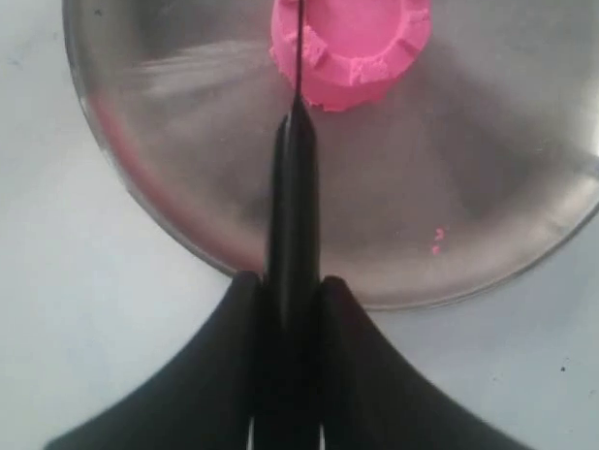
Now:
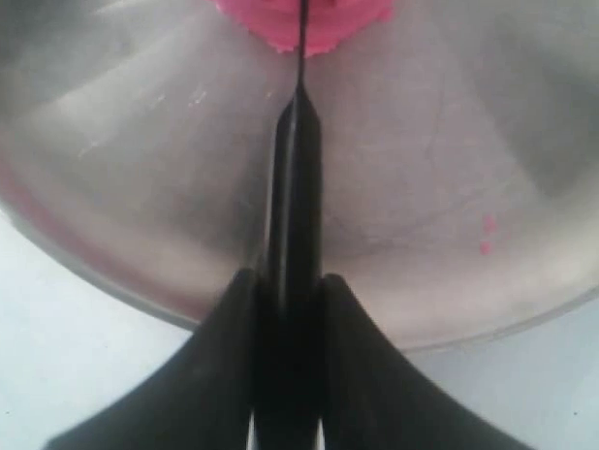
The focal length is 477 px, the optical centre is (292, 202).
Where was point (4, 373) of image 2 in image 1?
[96, 320]
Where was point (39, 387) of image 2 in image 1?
[120, 332]
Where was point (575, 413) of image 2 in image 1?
[496, 383]
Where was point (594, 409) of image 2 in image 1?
[510, 381]
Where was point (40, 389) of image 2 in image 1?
[121, 333]
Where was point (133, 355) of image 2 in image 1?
[191, 313]
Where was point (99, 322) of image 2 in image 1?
[170, 287]
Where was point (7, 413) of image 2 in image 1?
[93, 350]
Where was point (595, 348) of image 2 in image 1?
[510, 336]
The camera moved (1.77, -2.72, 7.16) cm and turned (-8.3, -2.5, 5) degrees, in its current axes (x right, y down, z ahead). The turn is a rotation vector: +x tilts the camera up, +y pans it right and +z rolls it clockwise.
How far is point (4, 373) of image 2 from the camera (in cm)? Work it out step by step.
In image 1: (96, 320)
Lens distortion: small
With the camera's turn undone = (96, 320) rotated by (8.3, 2.5, -5) degrees = (132, 262)
Parallax in x = 132 - 4 = 128 px
Pixels from centre = 132 - 292 = -160 px
Depth = (focal length × move right - pixels from centre × move ahead) / parallax = (477 × 1.77 - (-160) × 7.16) / 128 = (844.29 - (-1145.6)) / 128 = 1989.89 / 128 = 15.5 cm
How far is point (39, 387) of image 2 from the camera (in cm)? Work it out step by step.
In image 1: (120, 332)
Lens distortion: small
With the camera's turn undone = (120, 332) rotated by (8.3, 2.5, -5) degrees = (156, 272)
Parallax in x = 156 - 39 = 117 px
Pixels from centre = 156 - 292 = -136 px
Depth = (focal length × move right - pixels from centre × move ahead) / parallax = (477 × 1.77 - (-136) × 7.16) / 117 = (844.29 - (-973.76)) / 117 = 1818.05 / 117 = 15.5 cm
